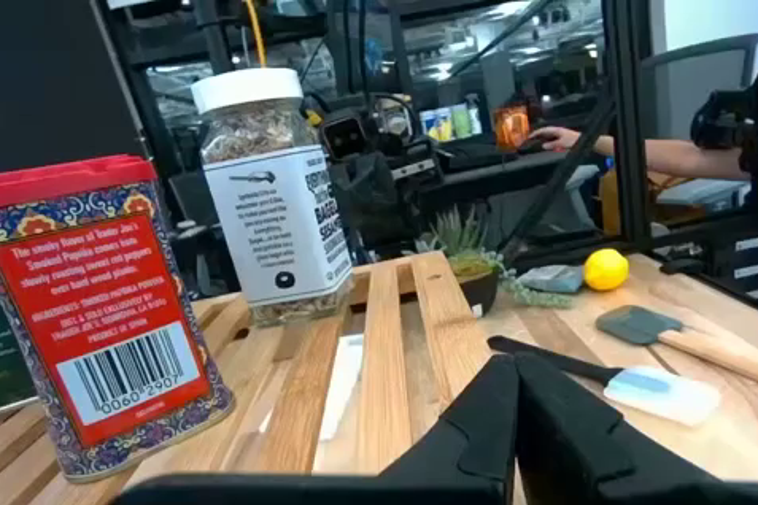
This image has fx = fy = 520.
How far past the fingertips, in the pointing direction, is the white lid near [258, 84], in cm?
13 centimetres
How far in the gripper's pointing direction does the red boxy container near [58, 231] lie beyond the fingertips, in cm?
3 centimetres
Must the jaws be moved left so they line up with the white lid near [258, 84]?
yes
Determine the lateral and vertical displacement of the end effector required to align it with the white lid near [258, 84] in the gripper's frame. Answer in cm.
9 centimetres left / 6 centimetres up
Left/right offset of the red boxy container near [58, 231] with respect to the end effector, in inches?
4 inches left
